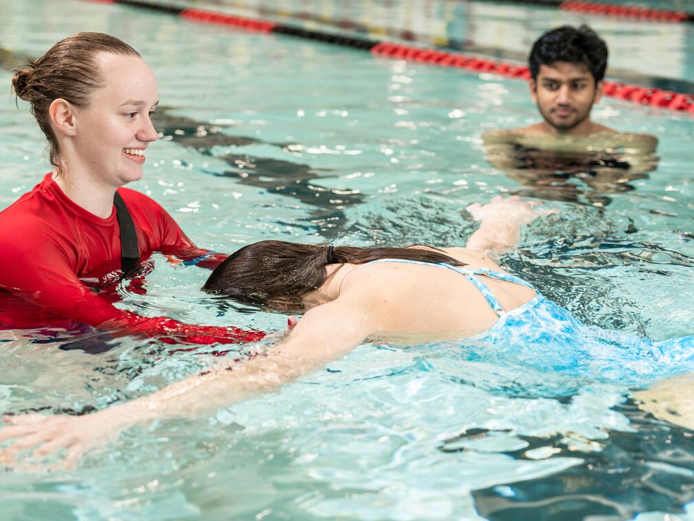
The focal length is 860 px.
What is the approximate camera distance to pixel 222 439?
7.55ft

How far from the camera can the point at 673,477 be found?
213 centimetres

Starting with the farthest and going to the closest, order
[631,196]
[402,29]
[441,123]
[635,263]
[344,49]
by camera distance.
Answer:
1. [402,29]
2. [344,49]
3. [441,123]
4. [631,196]
5. [635,263]

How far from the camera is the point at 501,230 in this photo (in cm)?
403

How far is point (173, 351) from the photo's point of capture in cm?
274

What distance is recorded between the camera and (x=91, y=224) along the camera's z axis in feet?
10.2

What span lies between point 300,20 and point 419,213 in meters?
10.2

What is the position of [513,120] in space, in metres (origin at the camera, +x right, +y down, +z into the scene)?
(1.42, -1.19, 7.39)

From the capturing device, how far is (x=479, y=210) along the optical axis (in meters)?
4.34

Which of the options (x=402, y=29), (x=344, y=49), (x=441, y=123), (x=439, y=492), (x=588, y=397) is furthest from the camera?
(x=402, y=29)

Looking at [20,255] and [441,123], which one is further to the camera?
[441,123]

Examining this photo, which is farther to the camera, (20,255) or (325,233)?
(325,233)

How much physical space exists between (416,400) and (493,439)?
0.29 meters

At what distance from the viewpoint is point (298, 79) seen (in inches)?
352

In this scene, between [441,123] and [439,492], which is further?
[441,123]

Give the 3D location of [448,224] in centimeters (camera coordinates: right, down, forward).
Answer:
(53, -19, 452)

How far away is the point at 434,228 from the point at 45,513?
2763mm

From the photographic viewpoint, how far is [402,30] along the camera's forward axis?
13.2m

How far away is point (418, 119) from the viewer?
7282 millimetres

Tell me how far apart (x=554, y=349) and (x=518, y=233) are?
1467 millimetres

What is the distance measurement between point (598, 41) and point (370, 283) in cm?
364

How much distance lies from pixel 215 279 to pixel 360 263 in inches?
20.6

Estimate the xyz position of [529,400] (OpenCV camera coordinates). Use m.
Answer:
(0.52, 0.40, 2.50)
